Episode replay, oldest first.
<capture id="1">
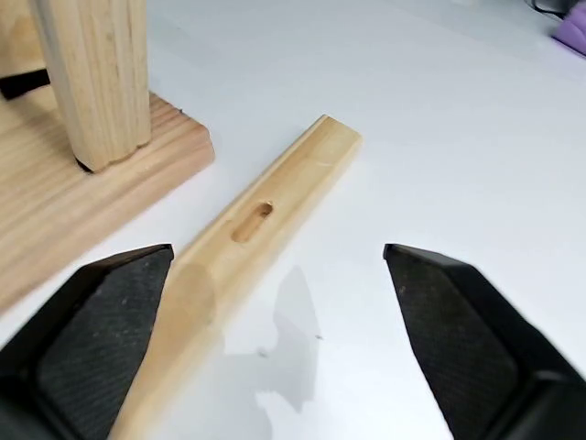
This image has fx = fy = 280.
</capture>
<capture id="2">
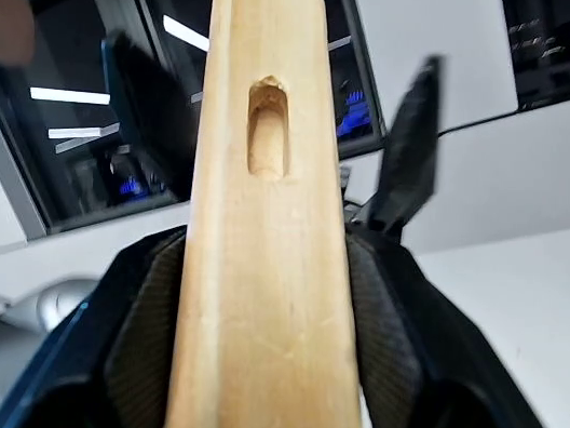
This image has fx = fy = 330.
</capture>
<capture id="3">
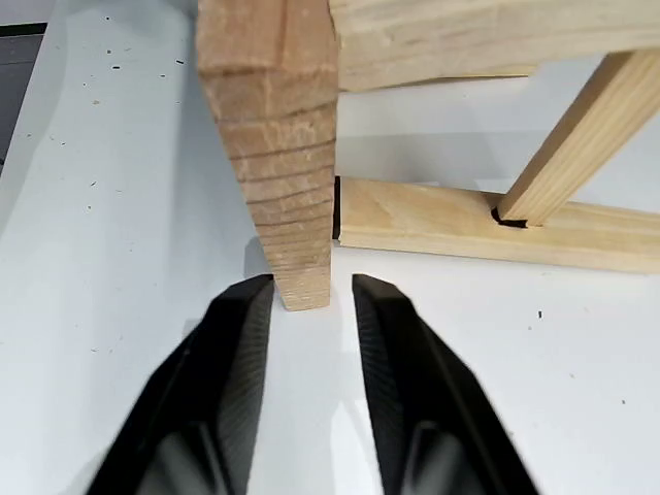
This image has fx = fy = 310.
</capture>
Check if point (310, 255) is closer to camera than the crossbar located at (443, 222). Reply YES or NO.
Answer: YES.
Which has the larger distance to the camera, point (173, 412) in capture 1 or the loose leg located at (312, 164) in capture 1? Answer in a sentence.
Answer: The loose leg located at (312, 164) in capture 1 is the farther one.
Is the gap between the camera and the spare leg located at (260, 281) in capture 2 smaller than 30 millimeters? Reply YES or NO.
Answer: NO.
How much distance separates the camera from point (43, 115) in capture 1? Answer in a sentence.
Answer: It's about 177 millimeters away.
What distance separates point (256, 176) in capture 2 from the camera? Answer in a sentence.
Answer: It's 81 millimeters away.
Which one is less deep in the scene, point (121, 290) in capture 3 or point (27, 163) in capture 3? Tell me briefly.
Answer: Looks like point (121, 290) in capture 3.
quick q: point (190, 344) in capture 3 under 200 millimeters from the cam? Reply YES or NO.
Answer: YES.
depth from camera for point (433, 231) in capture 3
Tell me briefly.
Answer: Depth: 143 millimeters.
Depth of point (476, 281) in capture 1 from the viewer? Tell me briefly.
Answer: Looks like 66 millimeters.
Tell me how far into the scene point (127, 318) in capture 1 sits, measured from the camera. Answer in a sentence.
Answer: Its depth is about 75 millimeters.
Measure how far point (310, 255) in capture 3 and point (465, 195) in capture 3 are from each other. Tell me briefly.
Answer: Estimated: 92 millimeters.
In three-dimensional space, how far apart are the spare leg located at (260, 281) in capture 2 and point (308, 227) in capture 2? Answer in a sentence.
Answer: I'd say 17 millimeters.
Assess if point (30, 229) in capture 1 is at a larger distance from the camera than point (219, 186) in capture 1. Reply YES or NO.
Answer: NO.
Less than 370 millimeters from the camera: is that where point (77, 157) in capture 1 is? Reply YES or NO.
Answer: YES.
